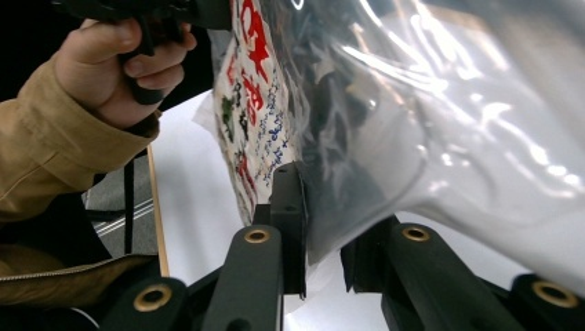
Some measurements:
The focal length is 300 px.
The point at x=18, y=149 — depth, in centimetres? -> About 27.5cm
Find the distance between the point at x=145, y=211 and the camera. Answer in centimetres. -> About 136.5cm
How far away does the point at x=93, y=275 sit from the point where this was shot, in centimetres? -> About 36.3cm
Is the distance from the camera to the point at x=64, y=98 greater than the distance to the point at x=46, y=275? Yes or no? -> No
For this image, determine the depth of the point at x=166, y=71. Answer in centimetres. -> About 24.3cm
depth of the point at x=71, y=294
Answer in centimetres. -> About 33.8cm
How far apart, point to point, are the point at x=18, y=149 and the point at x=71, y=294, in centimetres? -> About 17.3cm
